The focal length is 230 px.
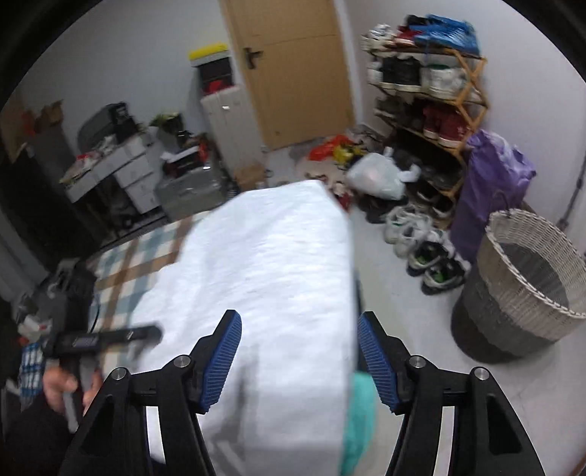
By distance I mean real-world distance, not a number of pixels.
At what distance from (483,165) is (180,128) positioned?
1.90 meters

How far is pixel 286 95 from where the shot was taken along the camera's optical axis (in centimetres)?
168.4

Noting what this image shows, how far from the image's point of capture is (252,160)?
1.53 meters

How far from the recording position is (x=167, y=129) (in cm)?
146.9

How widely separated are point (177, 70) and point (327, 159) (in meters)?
1.43

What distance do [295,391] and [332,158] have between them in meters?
1.64

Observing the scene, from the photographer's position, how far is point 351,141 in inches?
62.05

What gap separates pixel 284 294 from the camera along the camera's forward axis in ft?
0.64

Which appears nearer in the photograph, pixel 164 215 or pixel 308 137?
pixel 164 215

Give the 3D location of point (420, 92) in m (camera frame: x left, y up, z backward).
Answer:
(-0.518, 0.620, -0.726)

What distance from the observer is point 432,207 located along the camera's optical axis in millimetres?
957

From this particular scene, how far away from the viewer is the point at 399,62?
2.439 ft

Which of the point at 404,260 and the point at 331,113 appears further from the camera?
the point at 331,113

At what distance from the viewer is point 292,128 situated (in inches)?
74.60

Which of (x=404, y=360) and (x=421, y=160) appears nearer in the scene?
(x=404, y=360)

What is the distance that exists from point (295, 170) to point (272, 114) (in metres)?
0.61

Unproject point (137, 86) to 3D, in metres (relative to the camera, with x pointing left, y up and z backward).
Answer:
(1.280, 1.263, -1.283)
